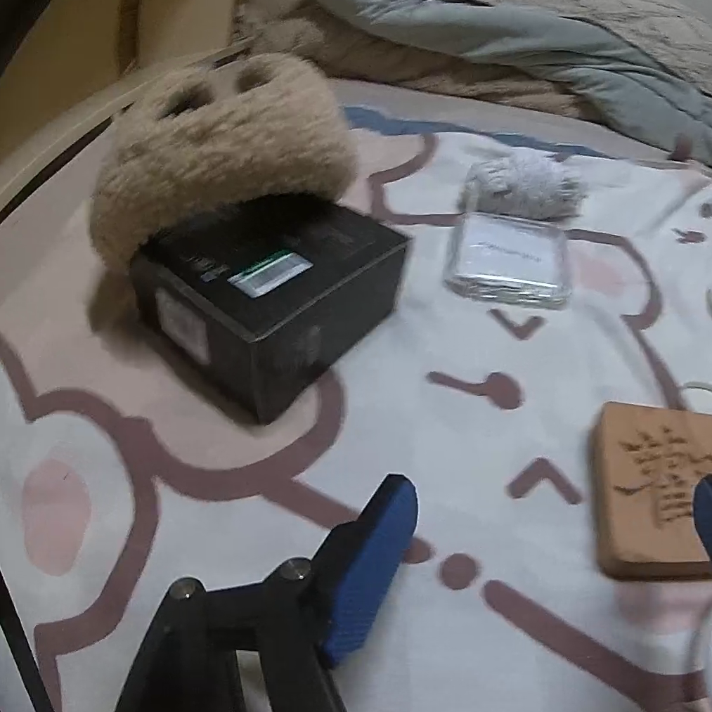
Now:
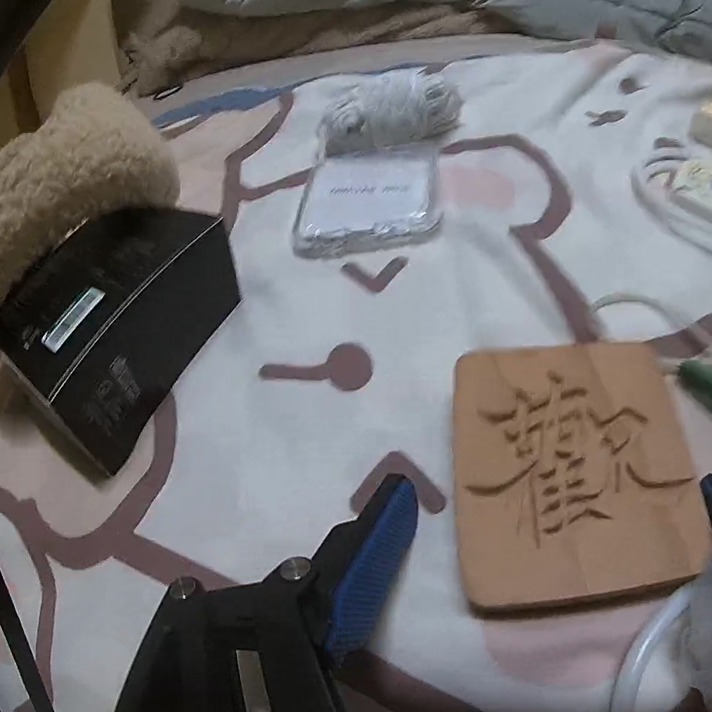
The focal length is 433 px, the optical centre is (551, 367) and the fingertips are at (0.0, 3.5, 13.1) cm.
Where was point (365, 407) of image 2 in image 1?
[518, 423]
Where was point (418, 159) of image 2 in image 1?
[548, 237]
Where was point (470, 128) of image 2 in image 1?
[587, 220]
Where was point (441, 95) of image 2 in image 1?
[573, 188]
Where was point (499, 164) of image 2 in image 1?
[611, 259]
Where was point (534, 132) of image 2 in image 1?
[637, 238]
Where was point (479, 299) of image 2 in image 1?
[600, 364]
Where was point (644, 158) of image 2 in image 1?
out of view
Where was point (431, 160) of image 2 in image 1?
[559, 241]
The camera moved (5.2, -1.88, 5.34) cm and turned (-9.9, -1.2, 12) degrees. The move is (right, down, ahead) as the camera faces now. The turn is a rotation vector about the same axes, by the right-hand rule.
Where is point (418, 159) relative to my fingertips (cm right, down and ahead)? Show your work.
Same point in image 1: (548, 237)
Lens distortion: too large to triangulate
Estimated depth ~ 20.4 cm
Right of the camera ~ -7.1 cm
Down from the camera ~ -11.1 cm
From the fingertips = (right, down, depth) - fingertips = (-7.1, -11.1, 20.4) - (0.0, 3.5, 13.1) = (-7.1, -14.6, 7.3) cm
Would closing now pinch that exact spot? no
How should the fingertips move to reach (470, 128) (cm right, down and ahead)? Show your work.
Same point in image 1: (587, 220)
Lens distortion: too large to triangulate
Estimated depth ~ 22.7 cm
Right of the camera ~ -4.9 cm
Down from the camera ~ -14.3 cm
From the fingertips = (right, down, depth) - fingertips = (-4.9, -14.3, 22.7) - (0.0, 3.5, 13.1) = (-4.9, -17.8, 9.6) cm
Would closing now pinch that exact spot? no
